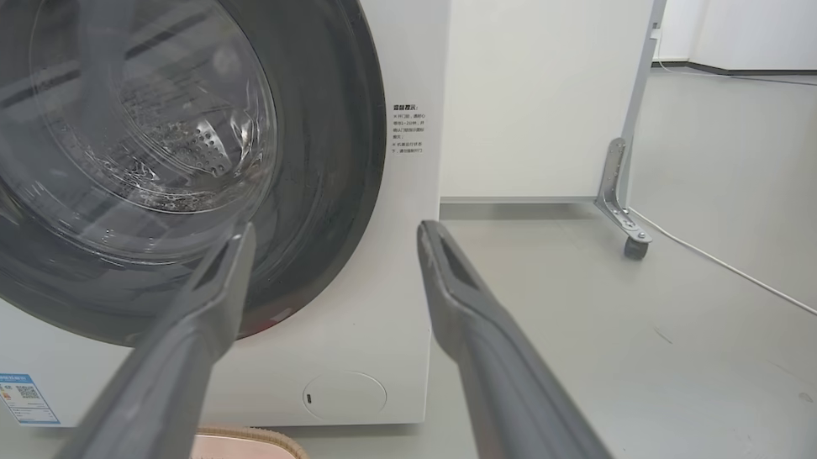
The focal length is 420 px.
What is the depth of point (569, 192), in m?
1.12
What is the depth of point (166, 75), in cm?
39.9
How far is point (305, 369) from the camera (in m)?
0.54
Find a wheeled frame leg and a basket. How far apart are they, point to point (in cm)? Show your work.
Wheeled frame leg: at (606, 203), depth ≈ 111.2 cm
Basket: at (244, 457), depth ≈ 49.0 cm
Gap across the image ≈ 87.8 cm
Depth gap = 111.2 − 49.0 = 62.2 cm
Distance = √(gap across the image² + depth gap²) = √(87.8² + 62.2²) = 107.6 cm
